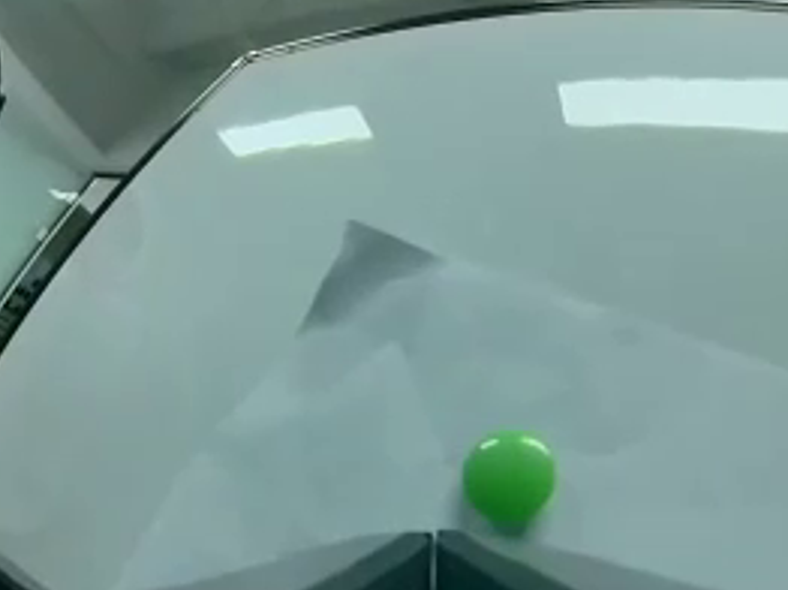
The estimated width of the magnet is 3 centimeters.
